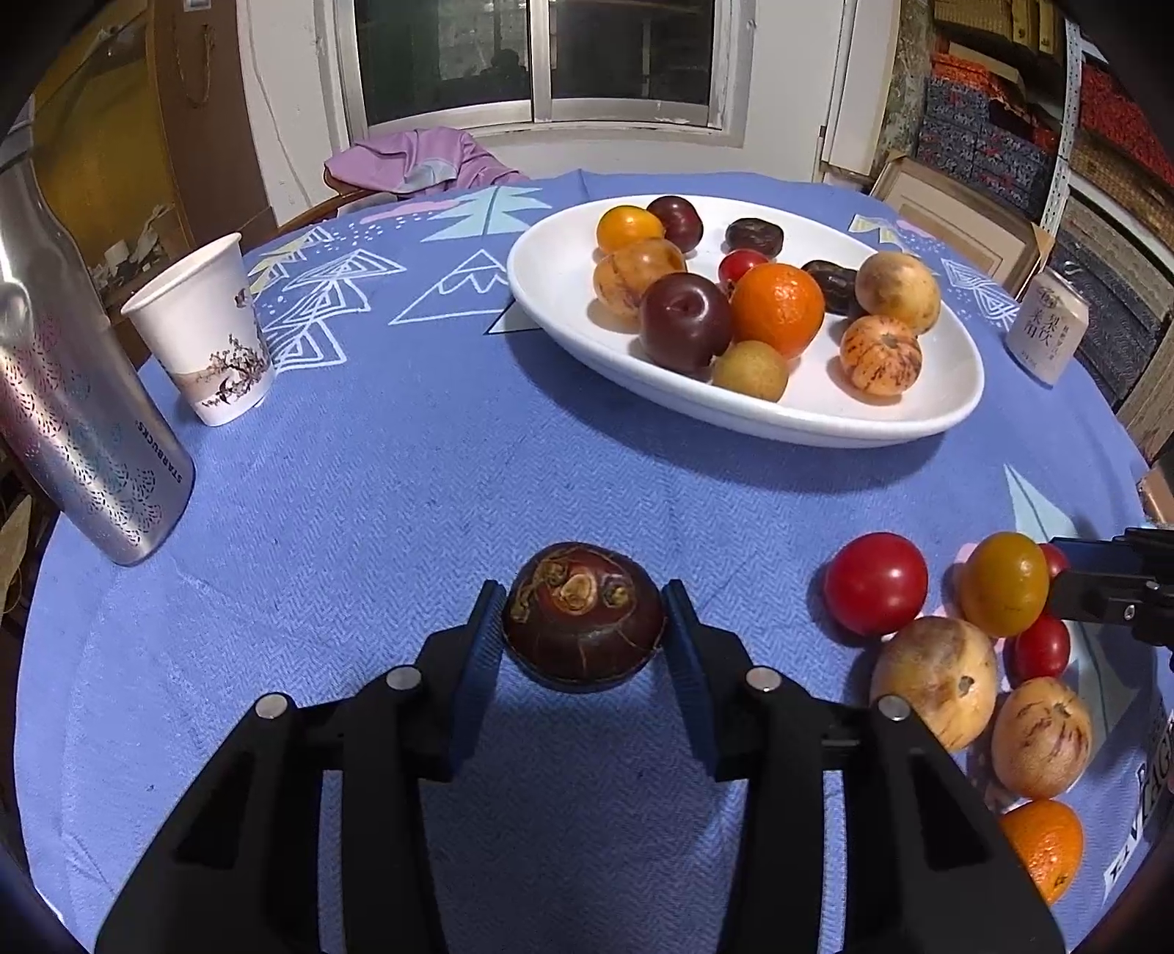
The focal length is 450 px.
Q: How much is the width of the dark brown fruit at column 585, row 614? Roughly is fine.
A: About 4 cm
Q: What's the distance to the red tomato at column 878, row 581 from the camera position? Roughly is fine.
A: About 10 cm
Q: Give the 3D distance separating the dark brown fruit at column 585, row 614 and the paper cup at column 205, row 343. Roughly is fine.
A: About 21 cm
